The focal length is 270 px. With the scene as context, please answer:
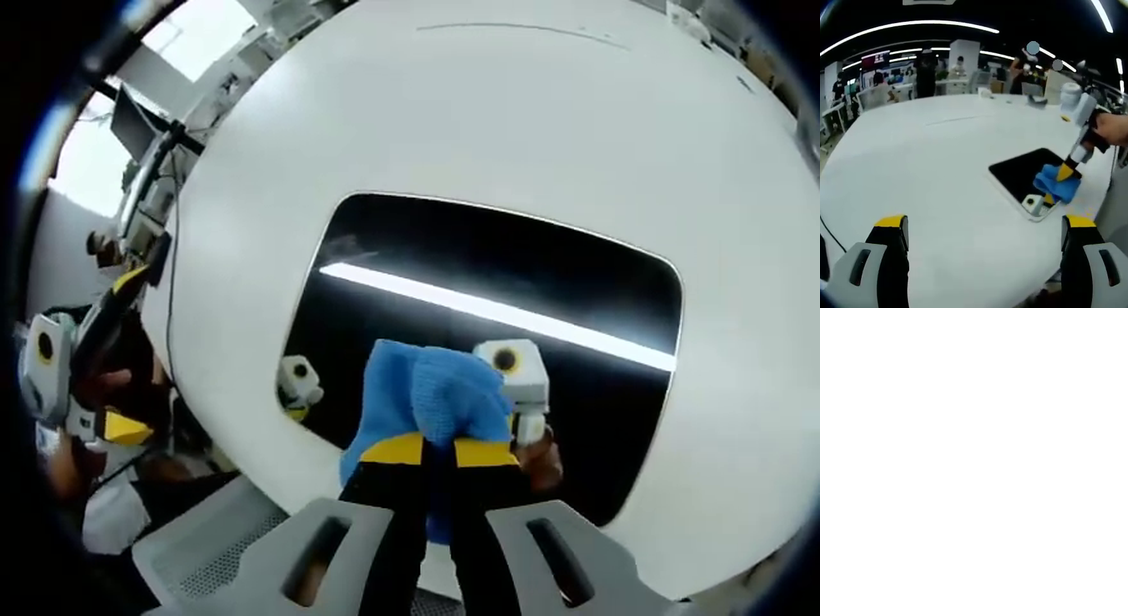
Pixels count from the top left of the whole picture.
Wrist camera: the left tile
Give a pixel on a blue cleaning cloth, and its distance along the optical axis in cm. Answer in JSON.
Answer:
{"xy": [429, 391], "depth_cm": 10.3}

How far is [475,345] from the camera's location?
0.438 ft

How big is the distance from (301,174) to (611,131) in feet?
0.86

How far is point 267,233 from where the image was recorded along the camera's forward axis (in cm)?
20.2

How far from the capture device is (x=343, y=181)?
18.6 cm

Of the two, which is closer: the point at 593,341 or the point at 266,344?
the point at 593,341

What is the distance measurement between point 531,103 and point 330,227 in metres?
0.18

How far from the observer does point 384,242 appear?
15.9cm

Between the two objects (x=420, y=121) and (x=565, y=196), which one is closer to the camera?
(x=565, y=196)

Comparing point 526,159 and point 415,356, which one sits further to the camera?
point 526,159

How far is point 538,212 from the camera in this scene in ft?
0.46

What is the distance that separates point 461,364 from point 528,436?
0.169ft

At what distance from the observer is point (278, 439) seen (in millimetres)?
163

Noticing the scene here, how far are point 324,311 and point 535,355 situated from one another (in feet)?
0.41

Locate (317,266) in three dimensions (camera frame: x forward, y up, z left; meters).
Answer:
(0.171, 0.032, 0.074)

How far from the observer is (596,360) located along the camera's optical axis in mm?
115

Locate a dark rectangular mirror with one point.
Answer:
[513, 276]

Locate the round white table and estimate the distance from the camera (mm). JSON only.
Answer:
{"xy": [513, 116], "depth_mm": 156}

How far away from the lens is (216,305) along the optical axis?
8.27 inches

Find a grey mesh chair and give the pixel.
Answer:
[217, 539]

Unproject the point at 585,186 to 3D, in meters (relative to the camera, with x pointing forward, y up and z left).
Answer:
(0.134, 0.079, -0.099)
